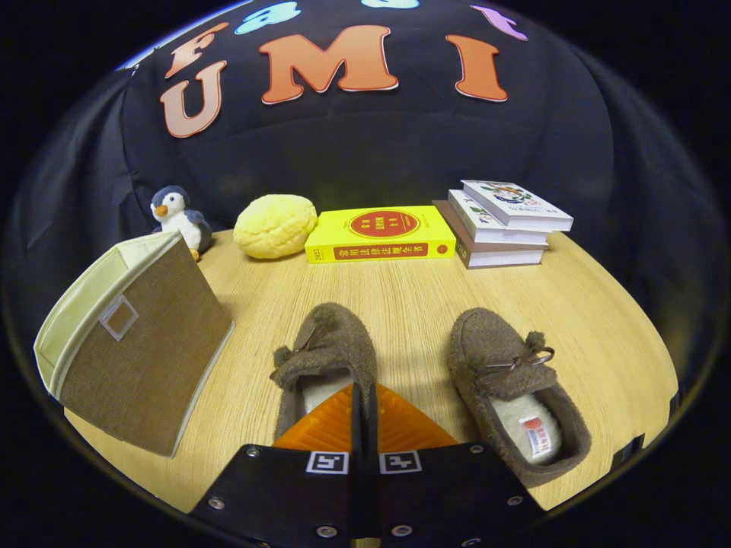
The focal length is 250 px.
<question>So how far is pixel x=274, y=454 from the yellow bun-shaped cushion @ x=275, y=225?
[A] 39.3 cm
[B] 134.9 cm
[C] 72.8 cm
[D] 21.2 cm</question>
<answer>A</answer>
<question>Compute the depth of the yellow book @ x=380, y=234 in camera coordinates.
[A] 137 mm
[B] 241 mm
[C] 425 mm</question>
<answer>C</answer>
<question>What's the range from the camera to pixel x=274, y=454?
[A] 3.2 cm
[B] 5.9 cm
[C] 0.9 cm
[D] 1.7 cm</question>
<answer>B</answer>
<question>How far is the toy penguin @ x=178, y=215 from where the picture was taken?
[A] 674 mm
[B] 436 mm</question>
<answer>B</answer>
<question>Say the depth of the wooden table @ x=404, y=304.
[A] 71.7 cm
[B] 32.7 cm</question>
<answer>B</answer>
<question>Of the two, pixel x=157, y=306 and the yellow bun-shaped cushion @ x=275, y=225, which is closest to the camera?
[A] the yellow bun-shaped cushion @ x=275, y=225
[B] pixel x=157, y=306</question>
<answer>B</answer>
